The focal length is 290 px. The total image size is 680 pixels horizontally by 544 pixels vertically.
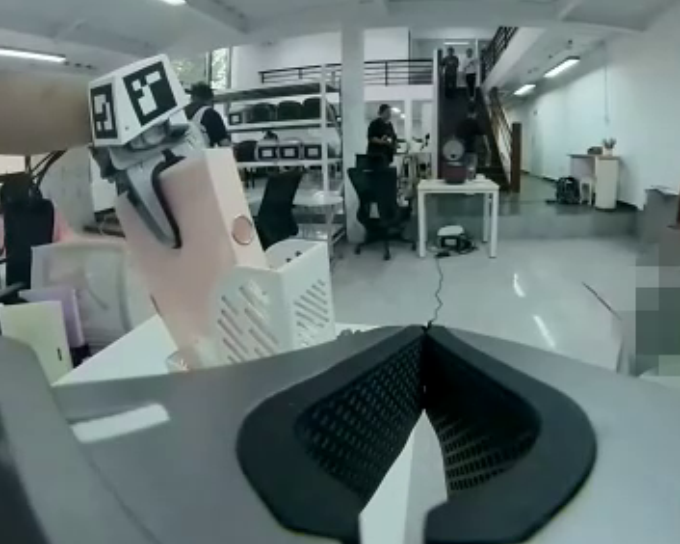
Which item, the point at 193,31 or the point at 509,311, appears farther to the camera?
the point at 193,31

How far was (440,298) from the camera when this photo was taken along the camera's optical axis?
227.6 centimetres

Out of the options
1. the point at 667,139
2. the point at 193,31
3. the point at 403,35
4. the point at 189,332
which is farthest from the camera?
the point at 403,35

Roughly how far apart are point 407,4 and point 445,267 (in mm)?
3062

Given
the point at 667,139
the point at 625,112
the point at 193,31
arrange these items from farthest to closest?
the point at 193,31 > the point at 625,112 > the point at 667,139

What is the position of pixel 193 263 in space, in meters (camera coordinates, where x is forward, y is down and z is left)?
(0.346, -0.004, 0.169)

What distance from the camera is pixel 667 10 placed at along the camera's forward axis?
937 millimetres

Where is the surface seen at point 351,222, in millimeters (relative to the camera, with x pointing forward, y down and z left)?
(3702, -609, -133)

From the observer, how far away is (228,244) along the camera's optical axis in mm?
303

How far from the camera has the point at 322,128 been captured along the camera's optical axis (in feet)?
9.20

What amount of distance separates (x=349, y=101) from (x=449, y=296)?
99.73 inches

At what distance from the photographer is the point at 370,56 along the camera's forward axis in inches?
171.85

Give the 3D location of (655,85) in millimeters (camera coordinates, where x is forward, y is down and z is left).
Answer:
(1563, -1899, -3497)

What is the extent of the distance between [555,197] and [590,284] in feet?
7.97

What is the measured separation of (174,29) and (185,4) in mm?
1257

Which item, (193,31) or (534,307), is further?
(193,31)

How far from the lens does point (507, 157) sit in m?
4.29

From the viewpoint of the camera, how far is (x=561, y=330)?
1.60 m

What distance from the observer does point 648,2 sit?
1043 millimetres

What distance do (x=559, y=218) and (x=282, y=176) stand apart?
10.592 ft

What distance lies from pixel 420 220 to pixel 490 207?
3.125 feet

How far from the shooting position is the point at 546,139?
4.84 m

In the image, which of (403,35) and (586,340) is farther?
(403,35)
